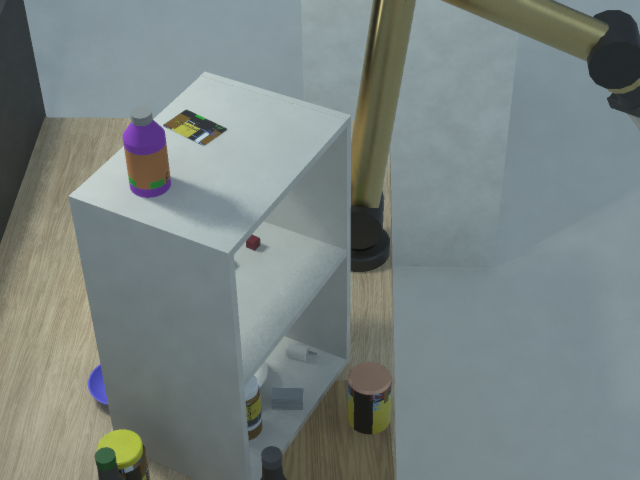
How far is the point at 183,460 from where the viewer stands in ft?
6.578

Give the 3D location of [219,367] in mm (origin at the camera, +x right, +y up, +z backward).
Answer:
(-148, -188, -1796)

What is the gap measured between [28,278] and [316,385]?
64.5 centimetres

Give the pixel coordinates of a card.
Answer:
(195, 127)

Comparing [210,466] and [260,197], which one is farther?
[210,466]

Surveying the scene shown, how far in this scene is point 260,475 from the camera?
2.010 metres

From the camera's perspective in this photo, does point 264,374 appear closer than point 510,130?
Yes

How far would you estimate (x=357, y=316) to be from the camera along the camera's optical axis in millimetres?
2310

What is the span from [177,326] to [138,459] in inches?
10.04

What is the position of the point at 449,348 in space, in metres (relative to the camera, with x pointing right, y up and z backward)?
(0.348, -0.292, -3.273)

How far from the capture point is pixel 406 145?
3.240 meters

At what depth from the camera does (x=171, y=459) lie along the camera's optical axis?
202.2cm

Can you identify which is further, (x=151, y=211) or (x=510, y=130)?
(x=510, y=130)

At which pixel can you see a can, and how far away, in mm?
(369,398), 2023 mm

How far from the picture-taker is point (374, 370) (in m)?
2.053

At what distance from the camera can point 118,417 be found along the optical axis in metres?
2.024

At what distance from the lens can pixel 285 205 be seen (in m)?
2.039

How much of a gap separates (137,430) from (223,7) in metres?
2.889

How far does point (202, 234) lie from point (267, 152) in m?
0.202
